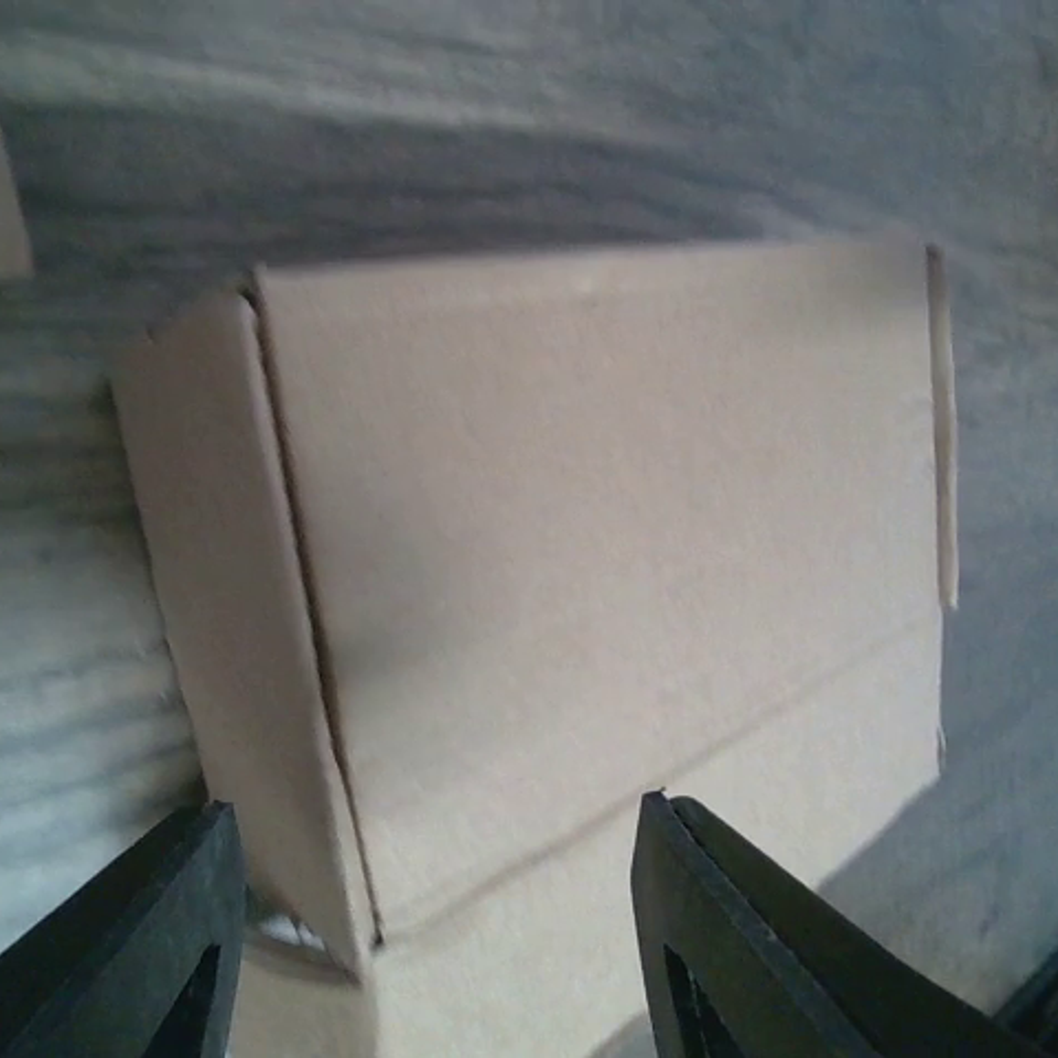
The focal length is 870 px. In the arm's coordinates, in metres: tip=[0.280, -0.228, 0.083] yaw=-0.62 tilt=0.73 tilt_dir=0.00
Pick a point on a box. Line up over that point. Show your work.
Box: at (530, 541)
Where the gripper would land: (329, 791)
Error right in the picture ≈ 0.033 m
Error up in the picture ≈ 0.032 m
Picture right, in the arm's axes = (cos(yaw), sin(yaw)) = (cos(-0.62), sin(-0.62)) = (0.814, -0.581)
Picture up, in the arm's axes = (-sin(yaw), cos(yaw)) = (0.581, 0.814)
Move = error right · picture right + error up · picture up = 0.033 · (0.814, -0.581) + 0.032 · (0.581, 0.814) = (0.045, 0.007) m
Goal = tip + move = (0.280, -0.228) + (0.045, 0.007) = (0.325, -0.221) m
Distance to move = √(0.045² + 0.007²) = 0.046 m
Lined up before moving (within 0.02 m)? 0.046 ≥ 0.02, so no
